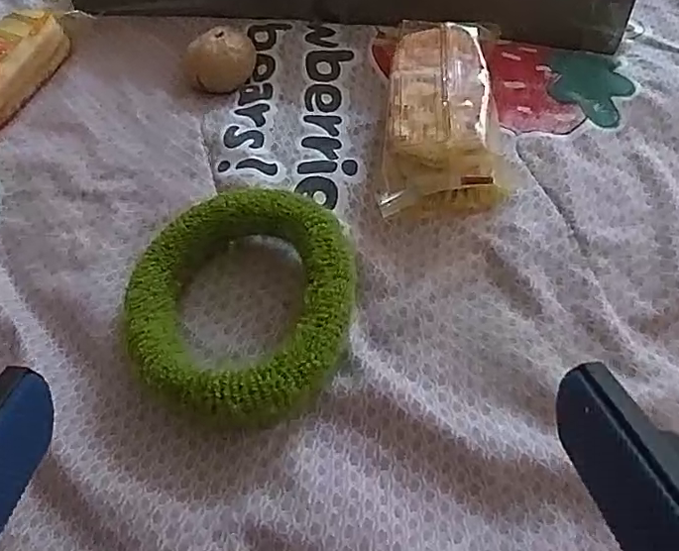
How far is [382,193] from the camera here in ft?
0.720

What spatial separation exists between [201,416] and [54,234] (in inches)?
4.20

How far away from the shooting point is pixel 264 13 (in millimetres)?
288

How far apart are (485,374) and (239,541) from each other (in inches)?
3.47

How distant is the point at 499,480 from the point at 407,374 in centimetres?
4.3

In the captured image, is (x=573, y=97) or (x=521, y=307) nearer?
(x=521, y=307)

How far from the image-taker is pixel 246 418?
165 mm

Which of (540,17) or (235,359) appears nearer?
(235,359)

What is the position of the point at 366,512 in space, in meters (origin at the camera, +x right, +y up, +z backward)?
(0.008, -0.067, -0.162)

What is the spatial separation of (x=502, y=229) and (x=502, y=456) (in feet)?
0.264

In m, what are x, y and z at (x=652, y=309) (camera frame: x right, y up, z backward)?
(0.108, -0.015, -0.191)

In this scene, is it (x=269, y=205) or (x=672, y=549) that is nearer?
(x=672, y=549)

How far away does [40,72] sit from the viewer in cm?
25.8

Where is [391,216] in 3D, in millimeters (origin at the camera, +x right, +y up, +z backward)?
(18, 21, -214)

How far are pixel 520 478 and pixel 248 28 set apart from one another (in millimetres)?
239

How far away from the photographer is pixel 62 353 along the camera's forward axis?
0.191m

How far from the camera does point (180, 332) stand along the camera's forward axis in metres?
0.190

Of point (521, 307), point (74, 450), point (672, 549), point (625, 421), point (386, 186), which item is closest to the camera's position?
point (672, 549)

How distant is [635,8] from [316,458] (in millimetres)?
281

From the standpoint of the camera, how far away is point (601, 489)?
98 mm

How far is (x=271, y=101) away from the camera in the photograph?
0.836 ft

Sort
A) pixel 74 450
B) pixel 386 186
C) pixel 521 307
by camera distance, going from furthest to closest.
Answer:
pixel 386 186 > pixel 521 307 > pixel 74 450

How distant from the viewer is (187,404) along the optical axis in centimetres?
16.4
